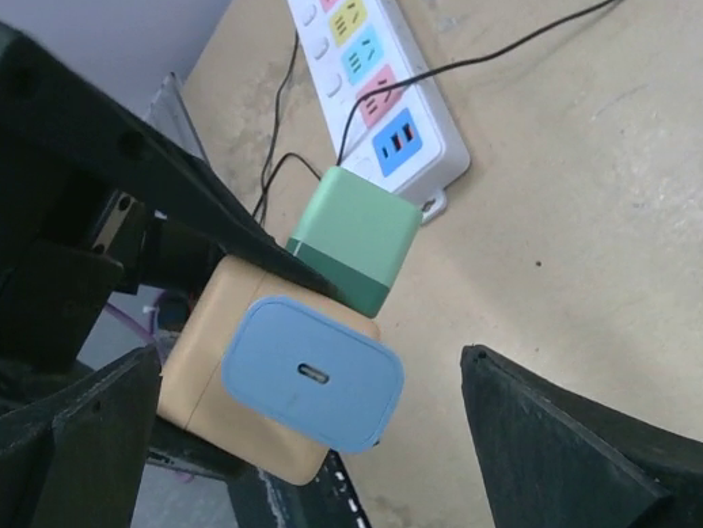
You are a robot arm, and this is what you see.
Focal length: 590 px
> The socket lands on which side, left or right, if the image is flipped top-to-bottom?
left
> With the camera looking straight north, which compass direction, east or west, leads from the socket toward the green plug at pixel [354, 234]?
east
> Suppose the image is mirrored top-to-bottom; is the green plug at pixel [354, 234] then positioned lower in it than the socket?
yes
